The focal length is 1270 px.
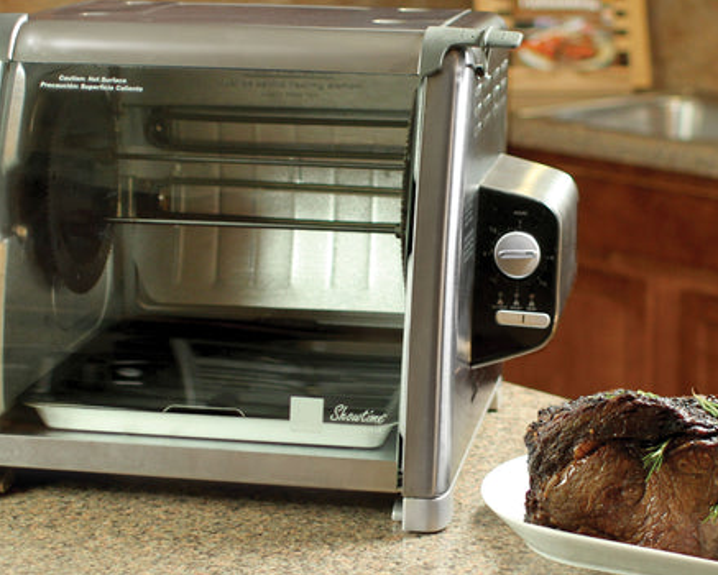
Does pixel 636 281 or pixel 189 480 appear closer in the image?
pixel 189 480

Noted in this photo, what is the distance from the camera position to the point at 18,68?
0.97 metres

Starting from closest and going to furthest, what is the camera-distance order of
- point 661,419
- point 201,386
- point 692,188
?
point 661,419
point 201,386
point 692,188

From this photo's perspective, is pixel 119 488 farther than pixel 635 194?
No

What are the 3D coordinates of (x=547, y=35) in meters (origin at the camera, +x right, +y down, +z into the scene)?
(0.40, -0.53, 2.68)

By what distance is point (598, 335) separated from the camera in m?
2.29

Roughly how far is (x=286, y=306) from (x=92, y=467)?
0.81 feet

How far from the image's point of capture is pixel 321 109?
41.7 inches

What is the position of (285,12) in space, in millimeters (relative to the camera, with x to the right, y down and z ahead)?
(-59, -221, 1022)

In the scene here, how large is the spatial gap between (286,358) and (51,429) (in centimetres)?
20

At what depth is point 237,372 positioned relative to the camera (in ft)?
3.39

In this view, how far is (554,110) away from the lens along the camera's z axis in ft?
7.97

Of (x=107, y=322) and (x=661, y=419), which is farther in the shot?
(x=107, y=322)

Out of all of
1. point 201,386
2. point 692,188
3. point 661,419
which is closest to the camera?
point 661,419

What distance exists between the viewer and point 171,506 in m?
0.98

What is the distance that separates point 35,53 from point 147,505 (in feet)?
1.16

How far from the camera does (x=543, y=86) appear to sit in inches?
104

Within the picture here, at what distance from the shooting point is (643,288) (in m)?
2.21

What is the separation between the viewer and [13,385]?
1.00 meters

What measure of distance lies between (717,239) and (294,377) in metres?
1.26

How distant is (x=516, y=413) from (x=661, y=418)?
0.34 m

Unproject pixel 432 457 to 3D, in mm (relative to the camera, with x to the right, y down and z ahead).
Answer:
(54, 124, 927)

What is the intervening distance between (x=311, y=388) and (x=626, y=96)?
6.02 feet
